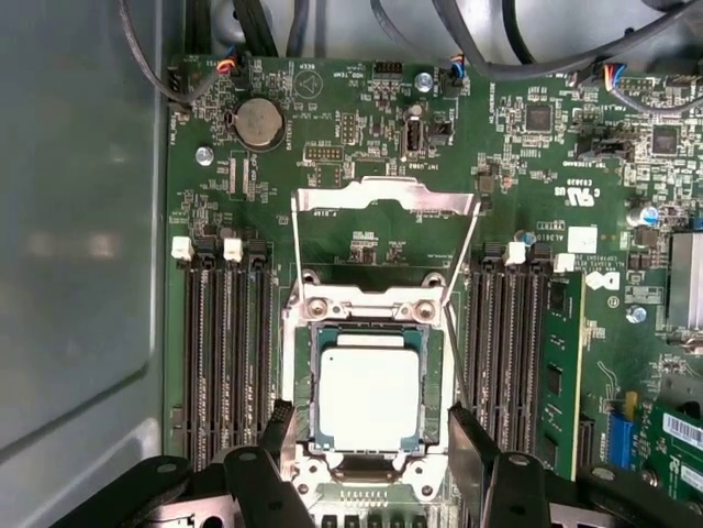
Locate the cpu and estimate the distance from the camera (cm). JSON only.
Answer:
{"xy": [367, 396], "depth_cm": 18.7}

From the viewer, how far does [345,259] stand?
0.636ft

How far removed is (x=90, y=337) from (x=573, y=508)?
14.4 centimetres

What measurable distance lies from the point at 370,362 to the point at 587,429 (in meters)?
0.10

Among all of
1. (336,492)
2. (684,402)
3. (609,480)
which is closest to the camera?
(609,480)

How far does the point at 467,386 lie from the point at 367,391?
0.150 feet

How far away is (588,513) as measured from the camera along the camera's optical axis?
0.09m

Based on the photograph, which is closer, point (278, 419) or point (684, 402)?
point (278, 419)

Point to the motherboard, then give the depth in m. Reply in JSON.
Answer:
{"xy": [331, 120], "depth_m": 0.191}

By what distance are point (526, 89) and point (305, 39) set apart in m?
0.10

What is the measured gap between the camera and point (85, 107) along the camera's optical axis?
13.4cm

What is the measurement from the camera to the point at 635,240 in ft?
0.64

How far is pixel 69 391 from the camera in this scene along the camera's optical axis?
0.424 ft

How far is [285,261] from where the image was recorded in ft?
0.63

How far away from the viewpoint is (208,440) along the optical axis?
7.61 inches

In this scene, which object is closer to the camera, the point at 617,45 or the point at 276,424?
the point at 276,424

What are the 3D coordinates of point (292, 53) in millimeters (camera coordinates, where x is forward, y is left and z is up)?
(203, 27, 103)

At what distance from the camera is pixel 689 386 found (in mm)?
163

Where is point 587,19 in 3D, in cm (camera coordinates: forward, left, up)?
(20.6, -11.4, 12.1)
